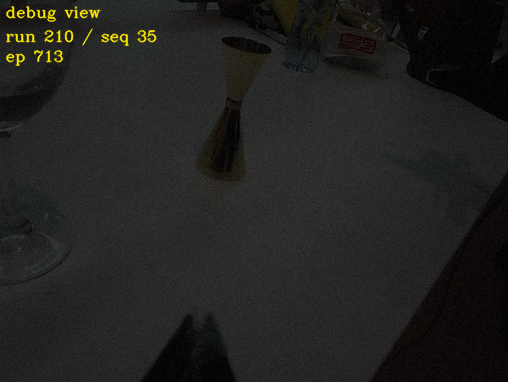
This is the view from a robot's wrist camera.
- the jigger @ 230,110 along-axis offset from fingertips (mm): 288
